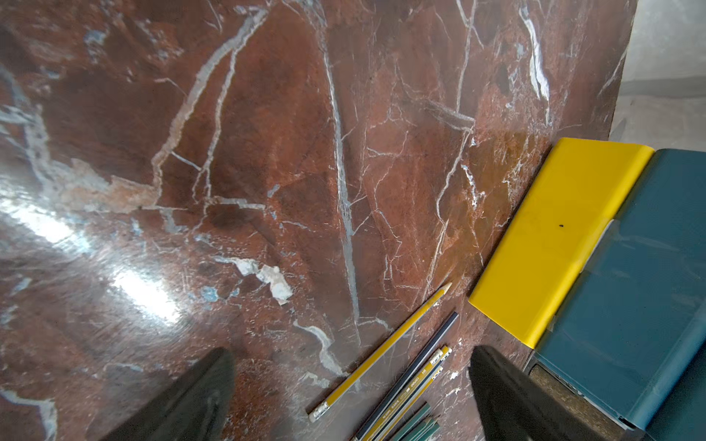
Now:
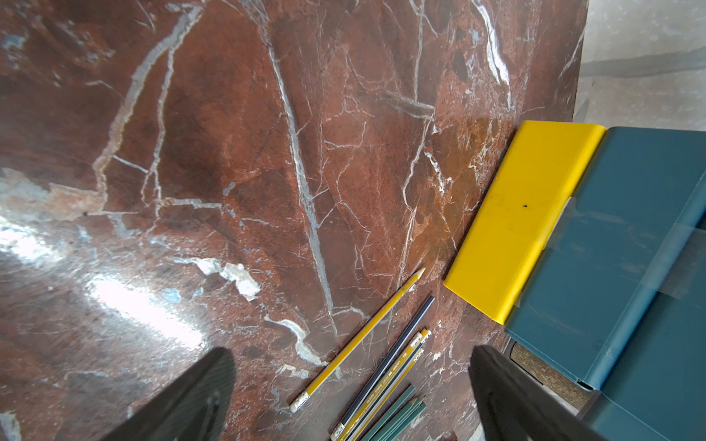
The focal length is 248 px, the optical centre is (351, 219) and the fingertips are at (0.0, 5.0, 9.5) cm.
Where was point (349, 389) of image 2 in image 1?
[366, 403]
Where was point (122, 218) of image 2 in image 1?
[173, 214]
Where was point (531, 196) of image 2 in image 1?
[568, 216]
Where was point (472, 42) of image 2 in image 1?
[516, 56]
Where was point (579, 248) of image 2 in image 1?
[622, 274]
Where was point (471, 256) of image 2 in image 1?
[500, 274]
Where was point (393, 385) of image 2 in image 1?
[410, 402]
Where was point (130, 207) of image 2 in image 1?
[181, 203]
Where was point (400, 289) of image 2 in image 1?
[426, 302]
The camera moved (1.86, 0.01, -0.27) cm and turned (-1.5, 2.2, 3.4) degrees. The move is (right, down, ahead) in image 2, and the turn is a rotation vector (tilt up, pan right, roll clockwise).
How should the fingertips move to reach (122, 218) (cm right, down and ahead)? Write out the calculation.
In image 1: (173, 214)
Lens distortion: small
Corrected for the turn = (173, 214) rotated by (1.5, -2.2, -3.4) degrees = (158, 218)
Disparity in x = 158 − 122 = 36 px
Pixels from centre = 158 − 351 = -193 px
Depth = (focal length × move right − pixels from centre × move ahead) / disparity = (248 × 1.86 − (-193) × (-0.27)) / 36 = (461.28 − 52.11) / 36 = 409.17 / 36 = 11.4 cm
Right of the camera = (x − centre x) × depth / focal length = (122 − 351) × 11.4 / 248 = -10.5 cm
Down from the camera = (y − centre y) × depth / focal length = (218 − 219) × 11.4 / 248 = 0.0 cm
Offset = (right, down, depth) − fingertips = (-10.5, 0.0, 11.4) − (0.0, 5.0, 9.5) = (-10.5, -5.0, 1.9) cm
Between the fingers? no
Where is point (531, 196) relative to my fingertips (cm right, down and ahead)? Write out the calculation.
In image 1: (568, 216)
Lens distortion: small
Corrected for the turn = (568, 216) rotated by (1.5, -2.2, -3.4) degrees = (551, 198)
Disparity in x = 551 − 531 = 20 px
Pixels from centre = 551 − 351 = 200 px
Depth = (focal length × move right − pixels from centre × move ahead) / disparity = (248 × 1.86 − 200 × (-0.27)) / 20 = (461.28 − (-54)) / 20 = 515.28 / 20 = 25.8 cm
Right of the camera ≈ 18.8 cm
Down from the camera ≈ -2.2 cm
Offset = (right, down, depth) − fingertips = (18.8, -2.2, 25.8) − (0.0, 5.0, 9.5) = (18.8, -7.2, 16.3) cm
Between the fingers? no
